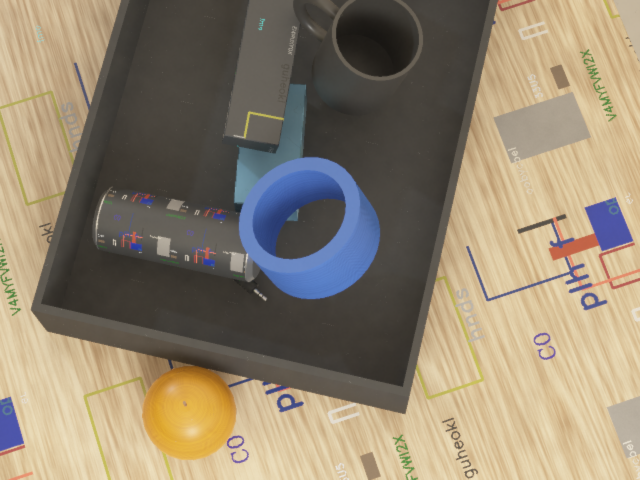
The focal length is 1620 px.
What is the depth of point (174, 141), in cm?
136.3
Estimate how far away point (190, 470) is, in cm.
128.9
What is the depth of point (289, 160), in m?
1.315
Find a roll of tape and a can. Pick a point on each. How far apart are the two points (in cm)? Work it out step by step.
Roll of tape: at (291, 196), depth ≈ 127.2 cm
Can: at (172, 233), depth ≈ 128.1 cm
Offset in the image plane ≈ 9.9 cm
Depth offset = 128.1 − 127.2 = 0.9 cm
Straight-line distance = √(offset in the image plane² + depth offset²) = √(9.9² + 0.9²) = 9.9 cm
